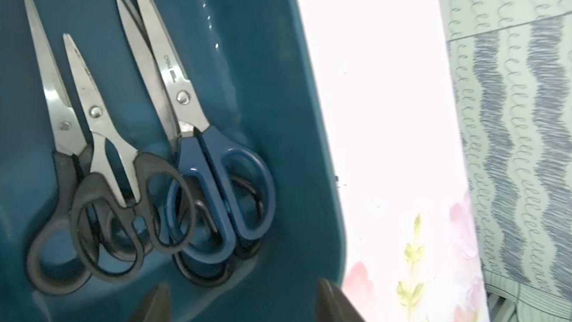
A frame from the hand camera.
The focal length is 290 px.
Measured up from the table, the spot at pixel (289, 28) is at 0.063 m.
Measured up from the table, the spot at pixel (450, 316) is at 0.000 m.
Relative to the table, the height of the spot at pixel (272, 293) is 0.035 m.
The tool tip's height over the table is 0.093 m.
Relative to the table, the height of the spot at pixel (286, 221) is 0.028 m.
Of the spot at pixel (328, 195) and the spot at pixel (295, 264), the spot at pixel (328, 195) is higher.
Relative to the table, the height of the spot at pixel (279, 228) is 0.022 m.
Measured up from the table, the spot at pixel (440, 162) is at 0.000 m.
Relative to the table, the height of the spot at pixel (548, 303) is 0.038 m.
